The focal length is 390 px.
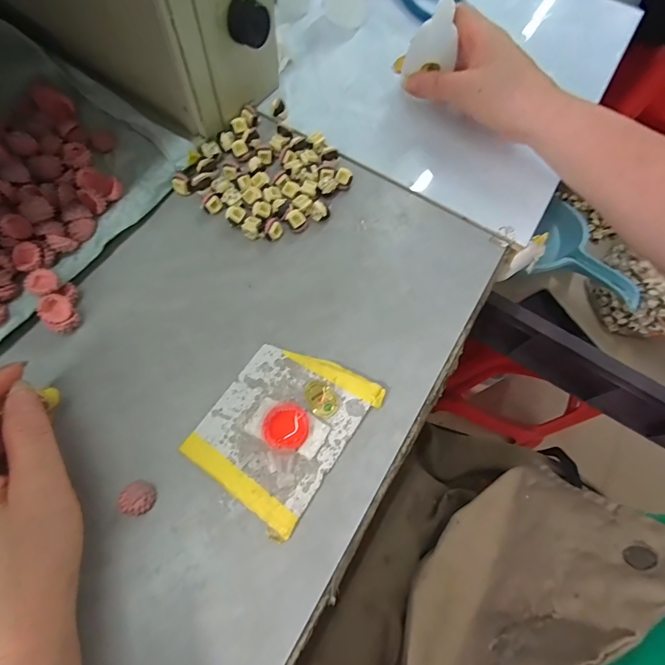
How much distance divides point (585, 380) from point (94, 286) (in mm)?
633

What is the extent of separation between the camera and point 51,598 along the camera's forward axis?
0.189 metres

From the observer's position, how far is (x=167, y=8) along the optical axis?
24.7 centimetres

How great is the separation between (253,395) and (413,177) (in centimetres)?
25.1

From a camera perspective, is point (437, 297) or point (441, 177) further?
point (441, 177)

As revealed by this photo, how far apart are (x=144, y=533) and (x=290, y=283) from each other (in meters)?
0.193

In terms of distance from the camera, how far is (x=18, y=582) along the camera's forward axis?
18.4 centimetres

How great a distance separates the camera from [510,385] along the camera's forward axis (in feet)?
3.522

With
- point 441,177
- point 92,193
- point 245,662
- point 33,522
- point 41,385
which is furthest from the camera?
point 441,177

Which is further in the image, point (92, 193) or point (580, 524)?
point (92, 193)

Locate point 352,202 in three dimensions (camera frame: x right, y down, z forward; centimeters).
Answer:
(1.8, -11.3, 33.5)

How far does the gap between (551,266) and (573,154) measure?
1.230 ft

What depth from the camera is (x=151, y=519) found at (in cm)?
24.0

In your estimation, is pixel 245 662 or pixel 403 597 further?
pixel 403 597

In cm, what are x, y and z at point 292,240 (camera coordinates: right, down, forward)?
(-3.3, -7.6, 32.0)

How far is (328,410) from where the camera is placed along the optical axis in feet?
0.882

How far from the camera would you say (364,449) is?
26.1 centimetres

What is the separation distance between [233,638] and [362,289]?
0.240m

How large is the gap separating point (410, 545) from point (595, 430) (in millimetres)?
797

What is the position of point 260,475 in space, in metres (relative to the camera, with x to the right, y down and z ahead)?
(-0.047, 0.093, 0.252)

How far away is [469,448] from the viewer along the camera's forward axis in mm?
430

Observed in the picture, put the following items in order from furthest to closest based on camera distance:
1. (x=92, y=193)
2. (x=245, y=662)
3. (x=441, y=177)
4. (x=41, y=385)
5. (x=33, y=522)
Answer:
(x=441, y=177), (x=92, y=193), (x=41, y=385), (x=245, y=662), (x=33, y=522)

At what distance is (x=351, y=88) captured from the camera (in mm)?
385
